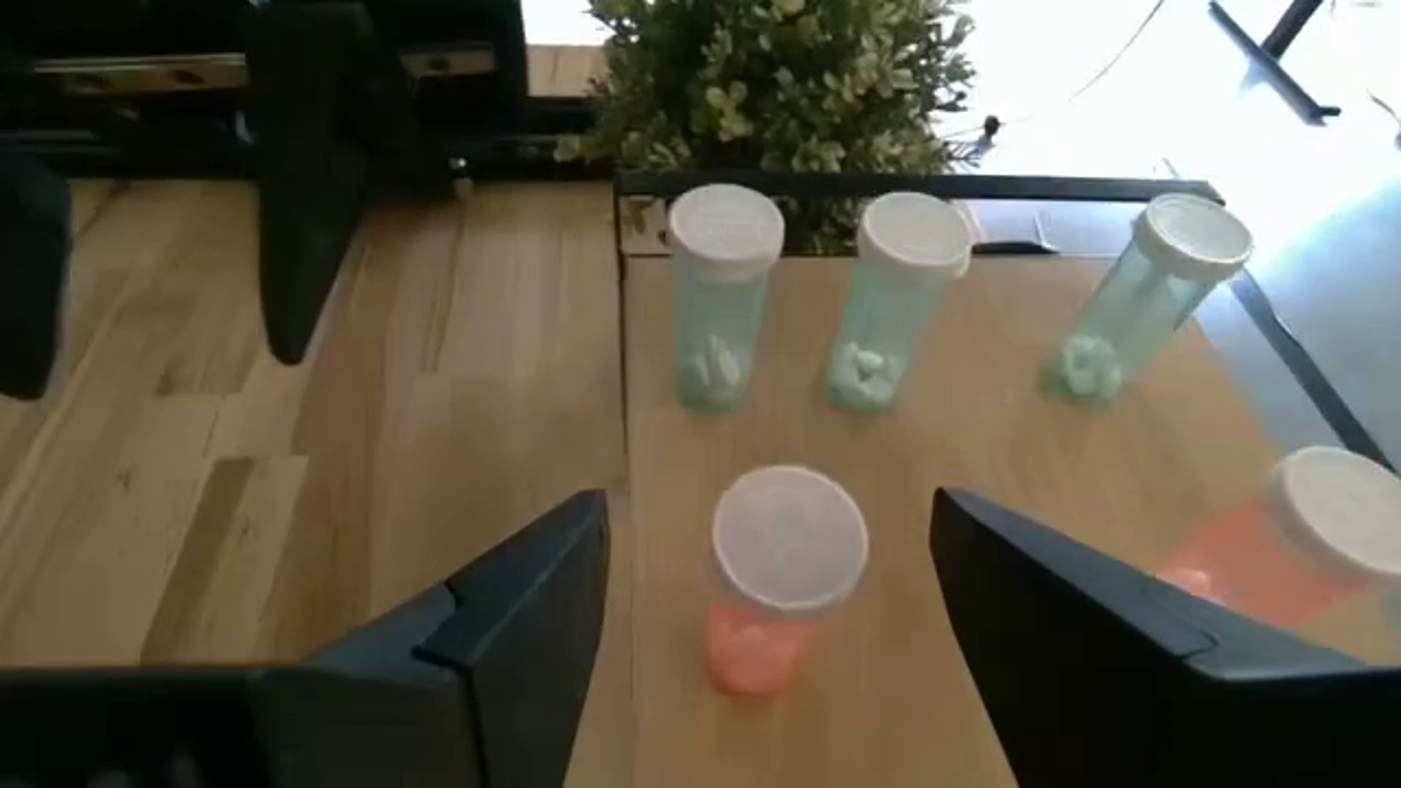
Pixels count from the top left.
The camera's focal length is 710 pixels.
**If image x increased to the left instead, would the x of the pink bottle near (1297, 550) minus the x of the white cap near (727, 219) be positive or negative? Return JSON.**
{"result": "negative"}

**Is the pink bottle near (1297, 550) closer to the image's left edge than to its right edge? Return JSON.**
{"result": "no"}

